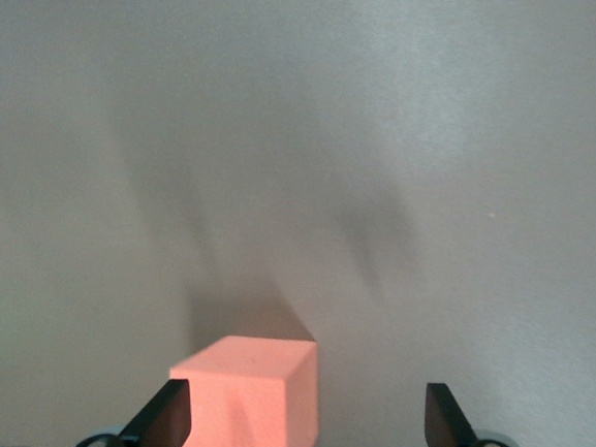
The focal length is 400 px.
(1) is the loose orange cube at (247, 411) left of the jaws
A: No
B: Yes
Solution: B
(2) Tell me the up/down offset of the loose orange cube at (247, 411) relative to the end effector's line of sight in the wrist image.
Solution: down 1.4 cm
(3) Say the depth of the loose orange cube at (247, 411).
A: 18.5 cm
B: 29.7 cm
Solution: A
